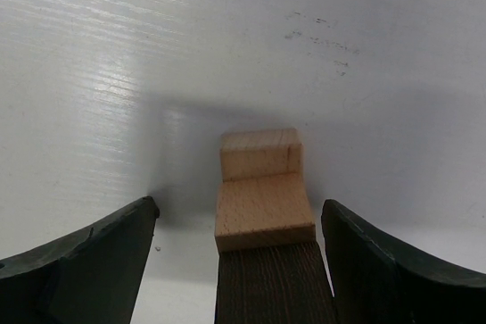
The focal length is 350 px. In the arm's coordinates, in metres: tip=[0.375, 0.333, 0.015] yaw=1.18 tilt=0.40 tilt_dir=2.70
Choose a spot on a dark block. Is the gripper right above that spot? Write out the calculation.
Dark block: pixel (274, 303)
Going straight down, the gripper lands at: (237, 206)
Offset right in the picture ≈ 0.010 m
Offset up in the picture ≈ 0.014 m (measured in the arm's xy plane; from this camera angle, the point appears below the landing spot)
Picture right, in the arm's axes = (cos(yaw), sin(yaw)) = (cos(1.18), sin(1.18)) = (0.381, 0.925)
Picture up, in the arm's axes = (-sin(yaw), cos(yaw)) = (-0.925, 0.381)
Move = offset right × picture right + offset up × picture up = 0.010 × (0.381, 0.925) + 0.014 × (-0.925, 0.381) = (-0.009, 0.015) m
Target = tip + move = (0.375, 0.333) + (-0.009, 0.015) = (0.366, 0.348) m
Distance to move = √((-0.009)² + 0.015²) = 0.017 m
Lined up (within 0.02 m)? 0.017 < 0.02, so yes
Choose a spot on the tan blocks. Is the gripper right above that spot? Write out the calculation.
Tan blocks: pixel (262, 213)
Going straight down, the gripper lands at: (237, 206)
Offset right in the picture ≈ 0.009 m
Offset up in the picture ≈ 0.020 m
Picture right, in the arm's axes = (cos(yaw), sin(yaw)) = (cos(1.18), sin(1.18)) = (0.381, 0.925)
Picture up, in the arm's axes = (-sin(yaw), cos(yaw)) = (-0.925, 0.381)
Move = offset right × picture right + offset up × picture up = 0.009 × (0.381, 0.925) + 0.020 × (-0.925, 0.381) = (-0.015, 0.016) m
Target = tip + move = (0.375, 0.333) + (-0.015, 0.016) = (0.360, 0.349) m
Distance to move = √((-0.015)² + 0.016²) = 0.022 m
Lined up (within 0.02 m)? 0.022 ≥ 0.02, so no
